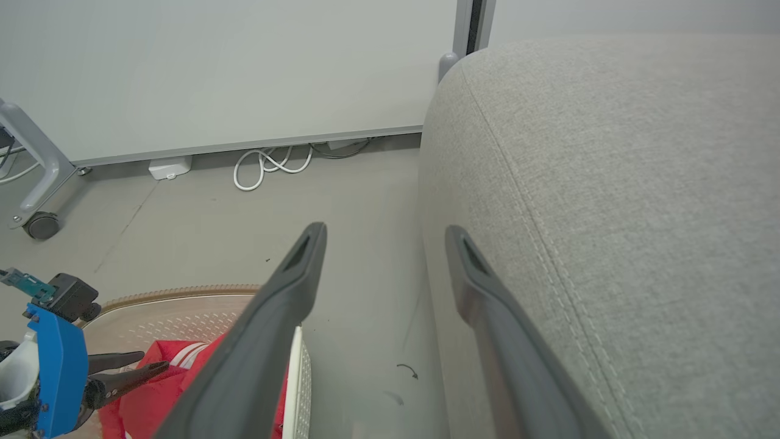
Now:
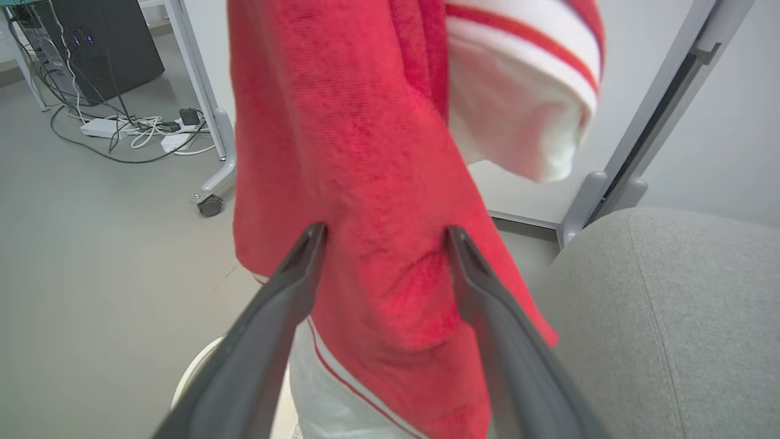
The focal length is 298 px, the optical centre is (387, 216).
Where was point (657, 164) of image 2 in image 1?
[497, 30]
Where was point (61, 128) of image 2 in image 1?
out of view
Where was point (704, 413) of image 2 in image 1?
[548, 186]
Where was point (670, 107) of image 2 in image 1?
out of view
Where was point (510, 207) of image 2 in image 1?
[383, 120]
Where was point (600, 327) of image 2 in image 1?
[449, 167]
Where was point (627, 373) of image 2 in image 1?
[473, 190]
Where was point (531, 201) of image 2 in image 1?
[400, 107]
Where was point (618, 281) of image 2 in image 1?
[456, 115]
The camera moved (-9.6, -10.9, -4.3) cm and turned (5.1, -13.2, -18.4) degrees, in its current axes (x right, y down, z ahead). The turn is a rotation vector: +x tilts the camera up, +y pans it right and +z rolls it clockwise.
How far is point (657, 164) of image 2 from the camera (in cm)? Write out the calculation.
Match in image 1: (497, 30)
Lens distortion: too large to triangulate
Estimated depth ≈ 57.0 cm
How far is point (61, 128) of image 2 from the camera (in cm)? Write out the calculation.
Match in image 1: out of view, so can't triangulate
Estimated depth ≈ 121.5 cm
